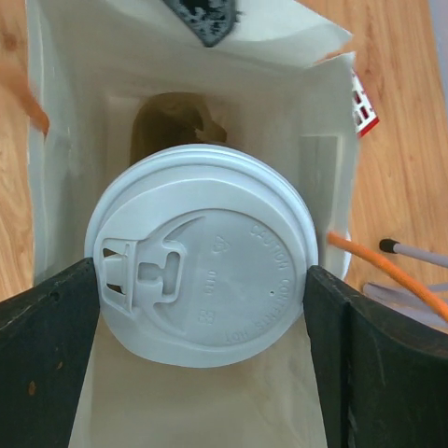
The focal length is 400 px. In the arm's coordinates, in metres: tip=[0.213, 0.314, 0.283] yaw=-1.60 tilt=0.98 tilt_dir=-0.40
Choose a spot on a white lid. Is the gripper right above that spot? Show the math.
White lid: pixel (200, 231)
Where the gripper would land: (201, 270)
Error right in the image ≈ -0.006 m
Error up in the image ≈ 0.015 m
Image right, in the arm's axes = (cos(yaw), sin(yaw)) = (cos(-1.60), sin(-1.60)) = (-0.029, -1.000)
Image up, in the arm's axes = (-sin(yaw), cos(yaw)) = (1.000, -0.029)
Move = error right × image right + error up × image up = -0.006 × (-0.029, -1.000) + 0.015 × (1.000, -0.029) = (0.015, 0.006) m
New position = tip + move = (0.213, 0.314) + (0.015, 0.006) = (0.228, 0.320) m
Length of the move = √(0.015² + 0.006²) = 0.016 m
Lined up (within 0.02 m)? 0.016 < 0.02, so yes
